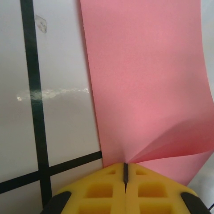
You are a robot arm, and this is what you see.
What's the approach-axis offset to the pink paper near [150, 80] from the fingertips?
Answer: about 30 mm
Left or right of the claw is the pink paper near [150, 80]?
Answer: right
